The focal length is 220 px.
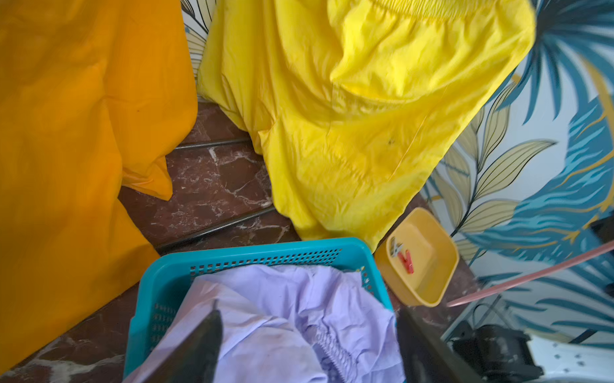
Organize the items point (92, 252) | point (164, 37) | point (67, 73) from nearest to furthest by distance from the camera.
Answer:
point (67, 73) → point (92, 252) → point (164, 37)

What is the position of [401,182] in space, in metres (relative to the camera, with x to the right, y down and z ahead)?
(0.138, -0.012, 0.325)

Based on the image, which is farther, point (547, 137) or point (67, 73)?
point (547, 137)

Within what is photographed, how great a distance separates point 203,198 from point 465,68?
1.479 feet

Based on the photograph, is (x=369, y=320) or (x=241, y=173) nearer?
(x=369, y=320)

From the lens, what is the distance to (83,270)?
0.285 meters

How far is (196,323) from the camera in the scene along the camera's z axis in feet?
0.719

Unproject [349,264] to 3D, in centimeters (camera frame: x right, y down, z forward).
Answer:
(8.6, 13.6, 44.3)

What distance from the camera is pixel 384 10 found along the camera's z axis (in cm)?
24.8

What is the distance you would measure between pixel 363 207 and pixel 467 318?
0.473m

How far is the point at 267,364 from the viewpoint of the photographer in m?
0.201

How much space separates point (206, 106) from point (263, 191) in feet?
0.869

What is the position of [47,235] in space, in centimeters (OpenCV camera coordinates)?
(-29.6, 4.7, 25.8)

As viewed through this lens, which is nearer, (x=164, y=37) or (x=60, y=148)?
(x=60, y=148)

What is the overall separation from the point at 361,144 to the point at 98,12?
33.5cm

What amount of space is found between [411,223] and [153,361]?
0.648 meters

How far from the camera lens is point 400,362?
32.8cm

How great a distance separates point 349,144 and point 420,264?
41.1cm

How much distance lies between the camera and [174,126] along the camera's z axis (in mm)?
419

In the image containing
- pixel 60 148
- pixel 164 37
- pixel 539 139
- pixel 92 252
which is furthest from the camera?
pixel 539 139

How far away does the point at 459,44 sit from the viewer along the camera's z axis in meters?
0.225

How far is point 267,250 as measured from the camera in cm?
33.7

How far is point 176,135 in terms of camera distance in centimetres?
42.2
